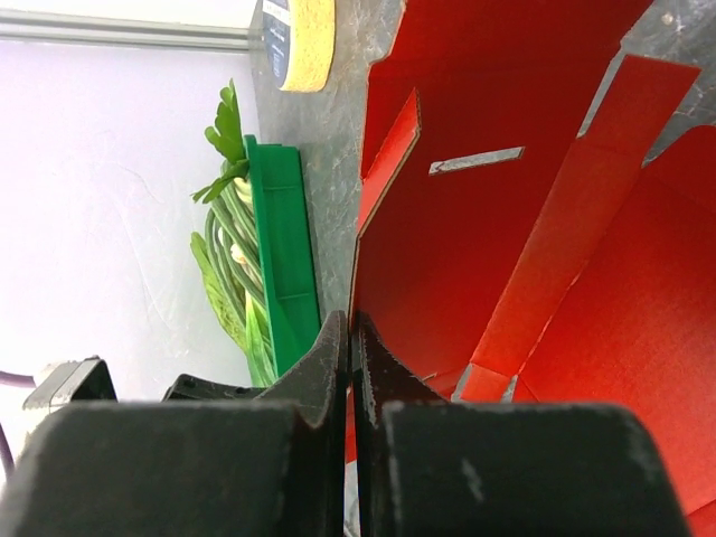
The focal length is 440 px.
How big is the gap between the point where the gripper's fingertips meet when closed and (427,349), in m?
0.051

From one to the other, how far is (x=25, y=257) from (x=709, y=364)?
774mm

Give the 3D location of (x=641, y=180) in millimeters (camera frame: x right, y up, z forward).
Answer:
(98, 30, 149)

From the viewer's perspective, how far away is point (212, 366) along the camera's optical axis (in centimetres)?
73.0

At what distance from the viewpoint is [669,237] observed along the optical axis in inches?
5.60

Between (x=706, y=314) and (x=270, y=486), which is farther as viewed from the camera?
(x=706, y=314)

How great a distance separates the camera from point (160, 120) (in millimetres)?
697

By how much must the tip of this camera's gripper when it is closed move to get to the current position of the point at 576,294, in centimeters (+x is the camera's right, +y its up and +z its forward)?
(9.3, 0.8, 3.0)

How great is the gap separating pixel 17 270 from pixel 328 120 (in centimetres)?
53.2

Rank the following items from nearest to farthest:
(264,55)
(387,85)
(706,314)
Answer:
(387,85)
(706,314)
(264,55)

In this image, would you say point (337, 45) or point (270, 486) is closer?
point (270, 486)

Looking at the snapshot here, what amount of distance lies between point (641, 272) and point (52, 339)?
0.747 meters

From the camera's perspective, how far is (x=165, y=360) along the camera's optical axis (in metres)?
0.703

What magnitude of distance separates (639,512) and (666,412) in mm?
152

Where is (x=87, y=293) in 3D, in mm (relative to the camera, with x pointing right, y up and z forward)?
(-409, -37, 661)

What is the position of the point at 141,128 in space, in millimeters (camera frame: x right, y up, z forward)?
(-340, 223, 687)

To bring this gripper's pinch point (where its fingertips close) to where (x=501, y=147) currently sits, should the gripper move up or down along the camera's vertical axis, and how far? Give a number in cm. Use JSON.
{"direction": "up", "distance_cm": 5.5}

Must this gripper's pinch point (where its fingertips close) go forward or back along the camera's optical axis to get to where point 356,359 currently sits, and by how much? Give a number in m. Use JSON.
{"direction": "back", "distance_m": 0.041}

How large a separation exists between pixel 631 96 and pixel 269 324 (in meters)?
0.411

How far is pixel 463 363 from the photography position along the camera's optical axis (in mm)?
211

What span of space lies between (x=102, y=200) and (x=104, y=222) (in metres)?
0.033

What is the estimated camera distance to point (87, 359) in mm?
240

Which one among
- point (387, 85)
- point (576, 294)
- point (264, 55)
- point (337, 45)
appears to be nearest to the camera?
point (387, 85)

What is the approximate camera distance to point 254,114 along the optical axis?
0.731 metres

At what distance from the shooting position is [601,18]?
0.118m

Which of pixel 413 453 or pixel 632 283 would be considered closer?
pixel 413 453

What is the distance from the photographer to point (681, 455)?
145 millimetres
